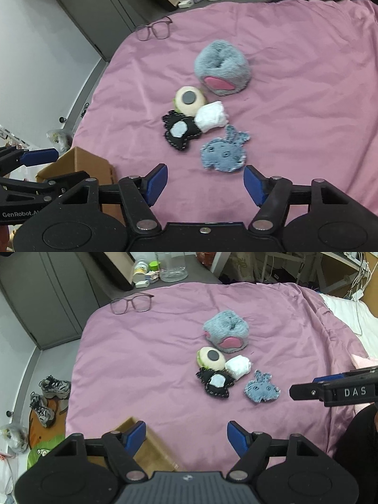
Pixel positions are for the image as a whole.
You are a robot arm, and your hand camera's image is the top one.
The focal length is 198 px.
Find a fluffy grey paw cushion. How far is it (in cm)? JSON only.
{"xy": [222, 67], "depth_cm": 29.7}
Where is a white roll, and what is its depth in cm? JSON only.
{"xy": [211, 117], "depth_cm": 28.6}
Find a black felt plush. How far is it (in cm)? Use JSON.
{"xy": [179, 133], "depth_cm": 30.2}
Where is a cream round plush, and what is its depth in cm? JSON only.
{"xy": [190, 100], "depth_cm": 32.5}
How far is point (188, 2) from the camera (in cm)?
63.4
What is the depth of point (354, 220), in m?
0.048
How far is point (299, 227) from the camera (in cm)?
5.2
